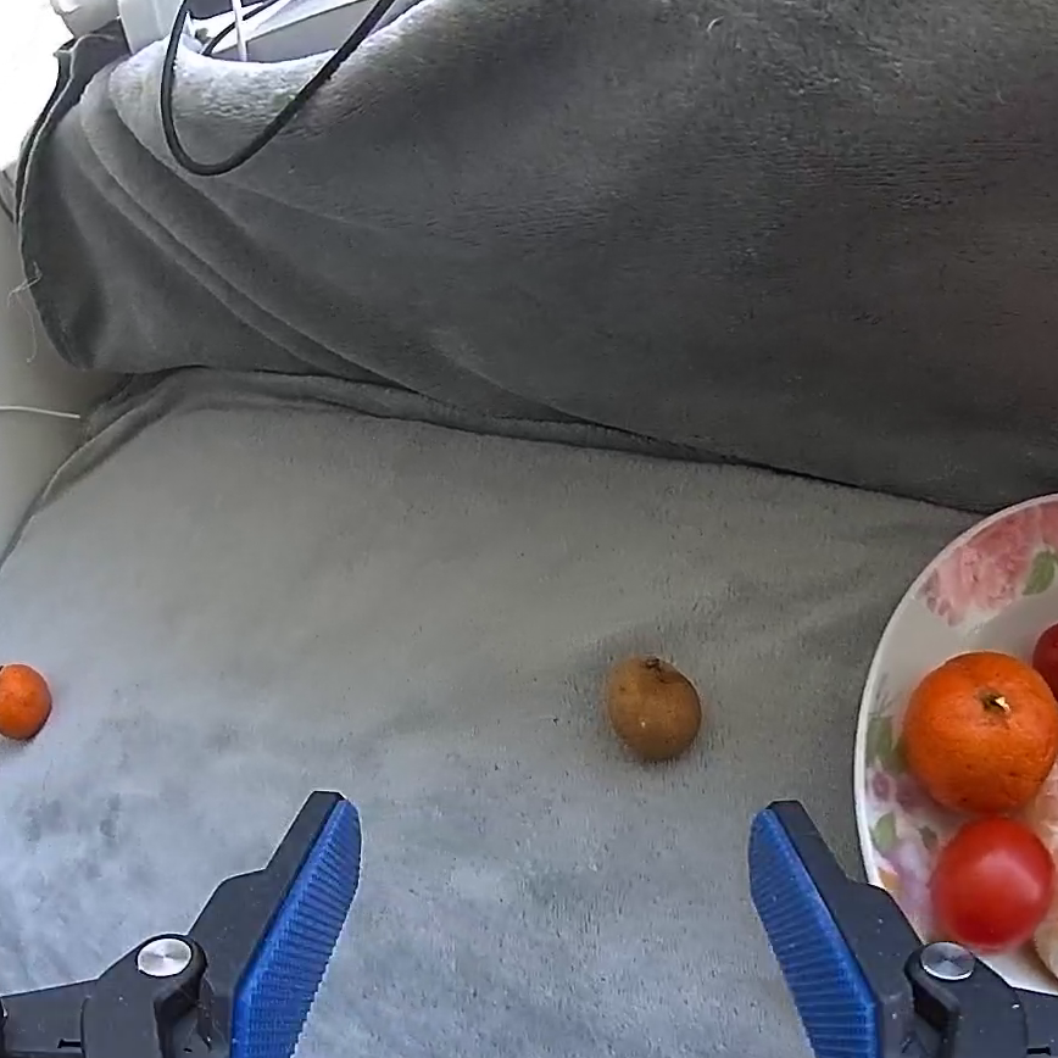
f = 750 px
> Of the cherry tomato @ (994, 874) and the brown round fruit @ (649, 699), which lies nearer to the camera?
The cherry tomato
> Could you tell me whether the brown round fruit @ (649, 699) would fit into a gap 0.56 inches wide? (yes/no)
No
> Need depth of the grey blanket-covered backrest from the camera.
5.6 inches
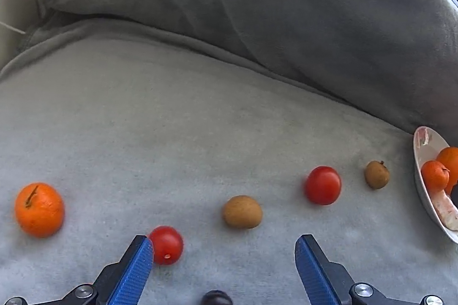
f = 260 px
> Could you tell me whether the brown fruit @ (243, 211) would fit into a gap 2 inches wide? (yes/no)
Yes
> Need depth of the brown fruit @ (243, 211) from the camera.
7.0 inches
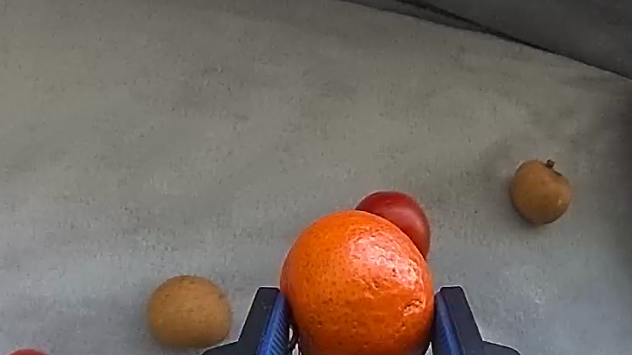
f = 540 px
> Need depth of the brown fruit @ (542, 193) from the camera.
9.1 inches
